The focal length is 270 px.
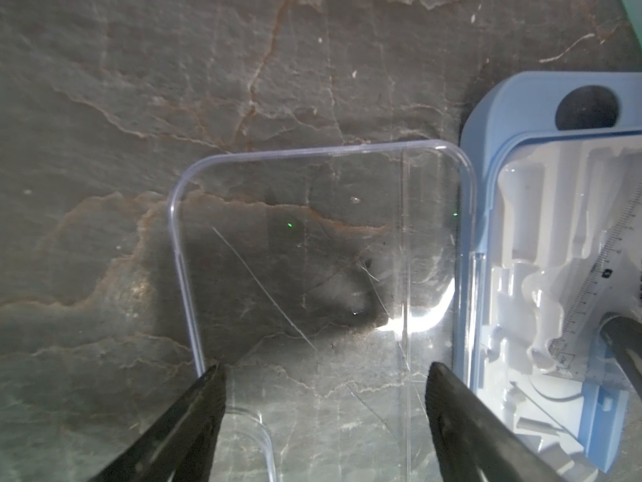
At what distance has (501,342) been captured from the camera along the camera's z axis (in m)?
0.114

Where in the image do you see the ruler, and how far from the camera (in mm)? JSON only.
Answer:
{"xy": [624, 250], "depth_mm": 112}

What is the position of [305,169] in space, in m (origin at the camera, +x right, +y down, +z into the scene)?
(-0.005, -0.023, 0.093)

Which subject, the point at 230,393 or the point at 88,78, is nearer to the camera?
the point at 88,78

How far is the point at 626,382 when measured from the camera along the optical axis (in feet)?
0.412

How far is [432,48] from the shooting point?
0.096 metres

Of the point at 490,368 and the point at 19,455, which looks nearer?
the point at 19,455

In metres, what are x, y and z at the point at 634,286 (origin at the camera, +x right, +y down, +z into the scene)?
(0.137, 0.019, 0.115)

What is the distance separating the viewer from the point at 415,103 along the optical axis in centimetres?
9.8

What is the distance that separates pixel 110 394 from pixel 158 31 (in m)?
0.107

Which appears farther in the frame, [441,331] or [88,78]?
[441,331]

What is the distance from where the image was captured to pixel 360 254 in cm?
10.5

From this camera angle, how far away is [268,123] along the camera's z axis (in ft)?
0.284

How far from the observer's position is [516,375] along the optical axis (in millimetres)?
123

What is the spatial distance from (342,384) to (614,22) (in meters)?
0.193

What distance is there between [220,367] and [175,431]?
0.028 m

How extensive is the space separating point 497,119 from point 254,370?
12.3cm

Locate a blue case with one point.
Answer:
[566, 95]

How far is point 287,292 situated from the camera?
3.97 inches
